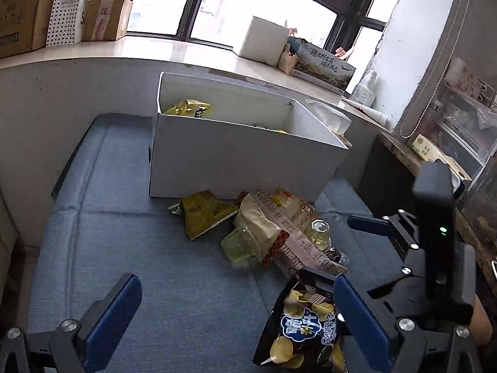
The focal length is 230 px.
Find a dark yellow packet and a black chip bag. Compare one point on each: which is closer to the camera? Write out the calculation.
Dark yellow packet: pixel (202, 215), depth ≈ 27.3 cm
Black chip bag: pixel (304, 328), depth ≈ 19.7 cm
Comparison: 19.7 < 27.3
Answer: black chip bag
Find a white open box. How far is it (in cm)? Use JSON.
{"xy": [244, 158], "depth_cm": 29.5}
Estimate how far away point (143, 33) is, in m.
0.703
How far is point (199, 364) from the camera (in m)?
0.173
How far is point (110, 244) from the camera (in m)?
0.229
